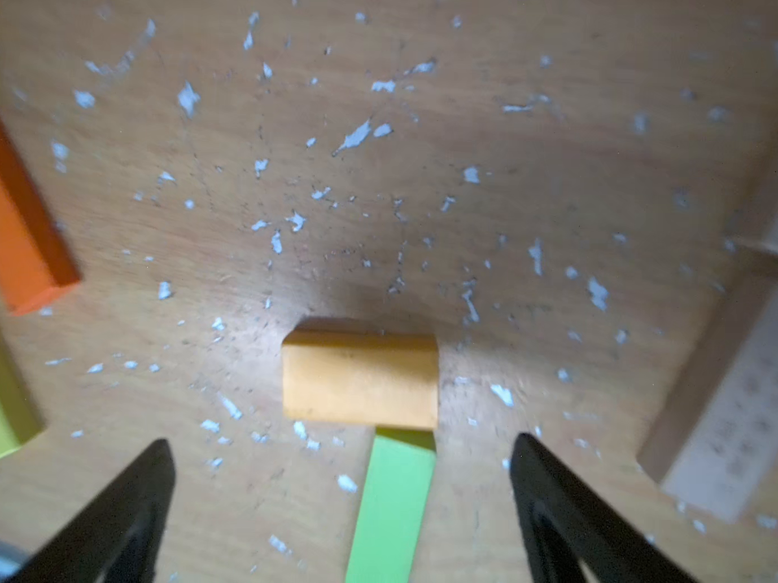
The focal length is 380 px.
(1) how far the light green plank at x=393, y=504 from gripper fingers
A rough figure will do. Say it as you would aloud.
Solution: Seven centimetres
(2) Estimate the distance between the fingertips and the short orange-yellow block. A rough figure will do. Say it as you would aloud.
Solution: Five centimetres
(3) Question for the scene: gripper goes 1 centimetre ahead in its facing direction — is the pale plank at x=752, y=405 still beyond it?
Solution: Yes
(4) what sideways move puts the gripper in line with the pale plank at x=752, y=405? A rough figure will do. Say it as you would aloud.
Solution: Right by thirteen centimetres
